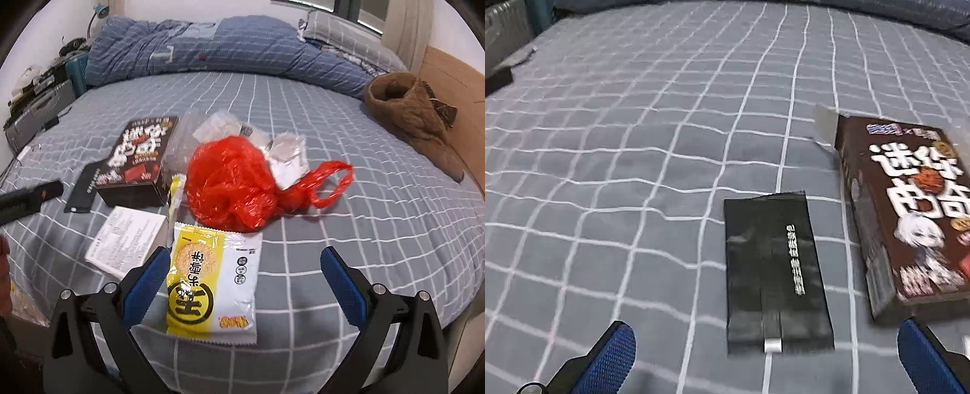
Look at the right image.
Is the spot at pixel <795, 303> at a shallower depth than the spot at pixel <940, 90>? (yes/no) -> yes
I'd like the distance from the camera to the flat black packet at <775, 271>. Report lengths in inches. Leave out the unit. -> 7.5
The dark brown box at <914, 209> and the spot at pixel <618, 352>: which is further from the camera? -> dark brown box at <914, 209>
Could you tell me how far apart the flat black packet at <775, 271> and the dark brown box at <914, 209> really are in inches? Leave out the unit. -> 3.6
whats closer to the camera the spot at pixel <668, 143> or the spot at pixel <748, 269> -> spot at pixel <748, 269>
